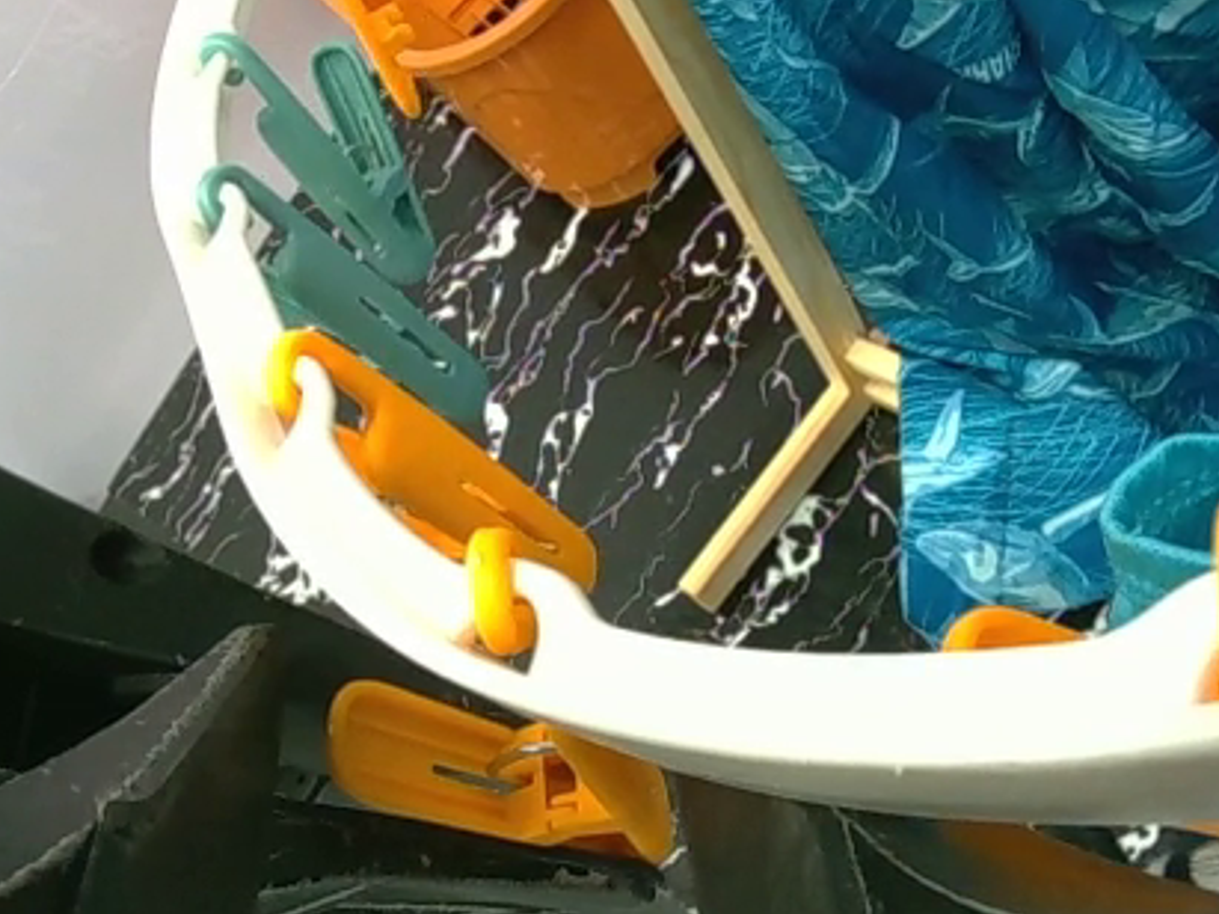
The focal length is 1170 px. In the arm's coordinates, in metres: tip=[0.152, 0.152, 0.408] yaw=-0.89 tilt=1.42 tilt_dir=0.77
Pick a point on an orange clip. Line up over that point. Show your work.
Orange clip: at (505, 778)
Where the gripper would land: (472, 650)
Offset right in the image ~ -0.015 m, after correcting for the viewing angle (in raw pixels, the point is right of the landing spot)
Offset up in the image ~ -0.006 m
Image right, in the arm's axes = (cos(yaw), sin(yaw)) = (cos(-0.89), sin(-0.89)) = (0.629, -0.777)
Image up, in the arm's axes = (-sin(yaw), cos(yaw)) = (0.777, 0.629)
Move = offset right * image right + offset up * image up = -0.015 * (0.629, -0.777) + (-0.006) * (0.777, 0.629) = (-0.014, 0.008) m
Target = tip + move = (0.152, 0.152) + (-0.014, 0.008) = (0.138, 0.160) m
Length of the move = sqrt((-0.014)**2 + 0.008**2) = 0.016 m
Lined up before moving (within 0.02 m)? 0.016 < 0.02, so yes
